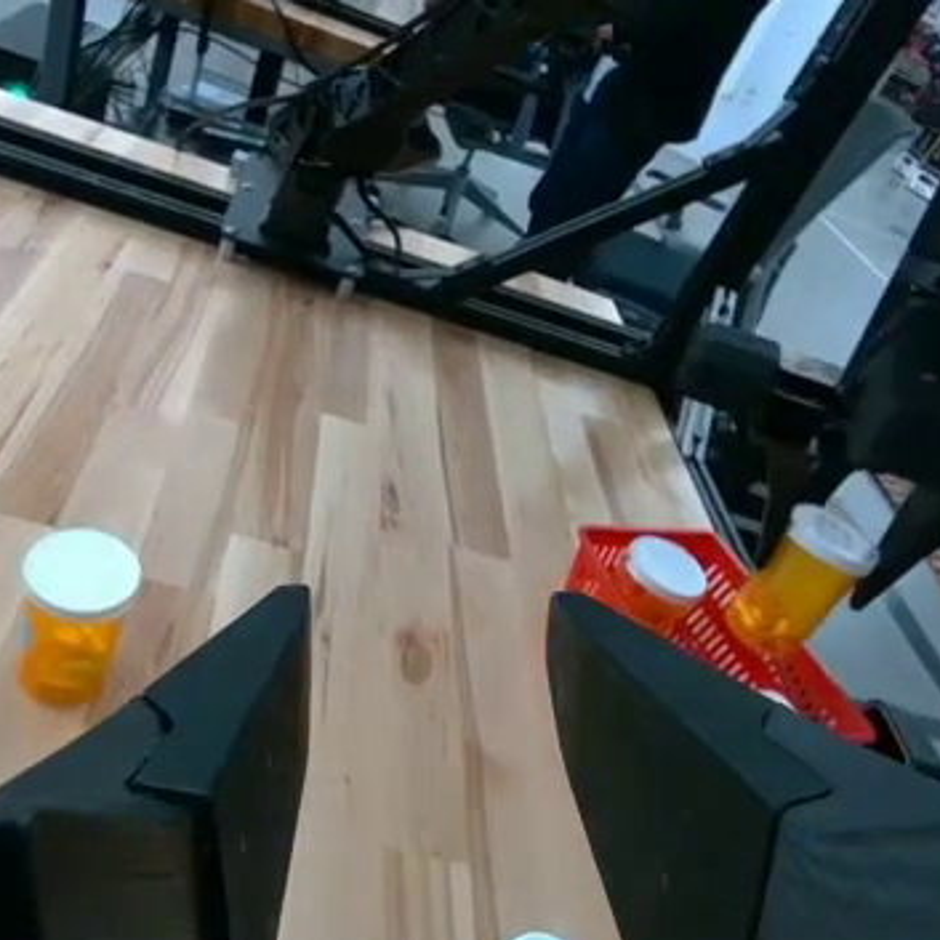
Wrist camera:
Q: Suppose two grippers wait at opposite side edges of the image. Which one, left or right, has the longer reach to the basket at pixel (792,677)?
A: left
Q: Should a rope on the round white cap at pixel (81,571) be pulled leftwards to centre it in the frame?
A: no
